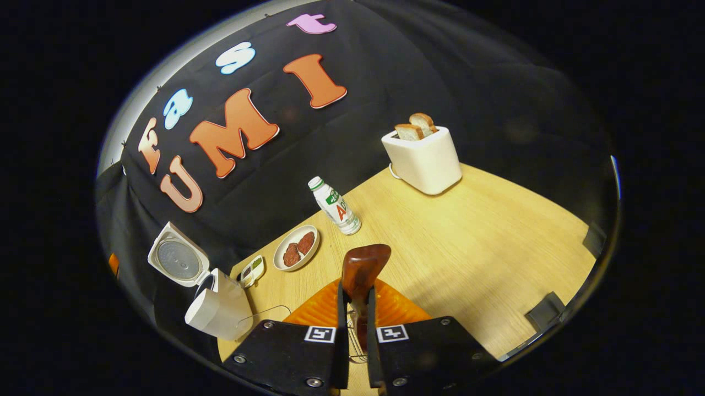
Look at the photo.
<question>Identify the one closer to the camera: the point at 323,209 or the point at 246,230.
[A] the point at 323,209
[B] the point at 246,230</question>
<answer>[A] the point at 323,209</answer>
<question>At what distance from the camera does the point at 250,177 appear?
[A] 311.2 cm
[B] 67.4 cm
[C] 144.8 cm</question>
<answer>[B] 67.4 cm</answer>
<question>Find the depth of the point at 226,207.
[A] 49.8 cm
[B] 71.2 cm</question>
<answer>[B] 71.2 cm</answer>
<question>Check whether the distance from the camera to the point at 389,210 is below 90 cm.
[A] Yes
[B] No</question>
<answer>[A] Yes</answer>
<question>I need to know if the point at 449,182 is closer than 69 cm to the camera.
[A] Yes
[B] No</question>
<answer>[A] Yes</answer>
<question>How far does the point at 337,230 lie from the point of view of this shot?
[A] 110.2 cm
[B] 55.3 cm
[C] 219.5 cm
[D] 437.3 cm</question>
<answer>[B] 55.3 cm</answer>
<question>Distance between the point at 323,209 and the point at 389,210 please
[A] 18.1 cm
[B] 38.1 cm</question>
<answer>[A] 18.1 cm</answer>
